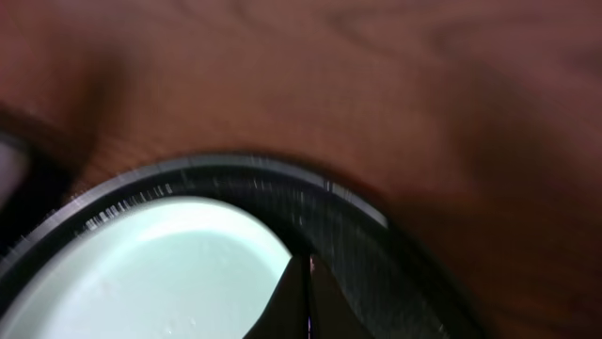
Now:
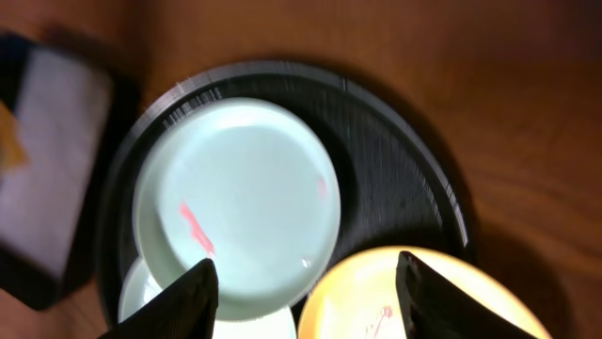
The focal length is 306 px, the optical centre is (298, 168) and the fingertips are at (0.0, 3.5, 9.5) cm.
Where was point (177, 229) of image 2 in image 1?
out of view
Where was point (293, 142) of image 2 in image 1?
[252, 254]
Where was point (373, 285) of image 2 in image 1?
out of view
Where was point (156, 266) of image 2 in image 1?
out of view
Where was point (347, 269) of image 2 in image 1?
out of view
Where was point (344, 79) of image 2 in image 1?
[329, 182]
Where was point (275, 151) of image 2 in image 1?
[223, 267]
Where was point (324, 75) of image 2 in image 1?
[303, 175]
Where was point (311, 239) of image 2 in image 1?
out of view
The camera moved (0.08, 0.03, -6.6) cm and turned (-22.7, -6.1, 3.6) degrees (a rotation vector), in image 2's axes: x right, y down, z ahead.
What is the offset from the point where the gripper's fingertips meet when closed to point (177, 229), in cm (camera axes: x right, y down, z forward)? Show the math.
Same point in image 1: out of view, so can't triangulate
Depth by eye: about 29.8 cm
Right of the camera = (x - centre x) * depth / focal length = (177 - 298) * 29.8 / 306 = -11.8 cm
Down from the camera = (y - centre y) * depth / focal length = (229 - 168) * 29.8 / 306 = 5.9 cm
Offset = (right, down, depth) - fingertips = (-11.8, 5.9, 29.8) - (0.0, 3.5, 9.5) = (-11.8, 2.4, 20.3) cm
Would closing now pinch that exact spot? no
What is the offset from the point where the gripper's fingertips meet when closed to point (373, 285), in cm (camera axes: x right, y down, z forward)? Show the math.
Same point in image 1: out of view, so can't triangulate
Depth by eye: about 25.1 cm
Right of the camera = (x - centre x) * depth / focal length = (373 - 298) * 25.1 / 306 = 6.2 cm
Down from the camera = (y - centre y) * depth / focal length = (285 - 168) * 25.1 / 306 = 9.6 cm
Offset = (right, down, depth) - fingertips = (6.2, 9.6, 25.1) - (0.0, 3.5, 9.5) = (6.2, 6.1, 15.6) cm
Would closing now pinch that exact spot? no
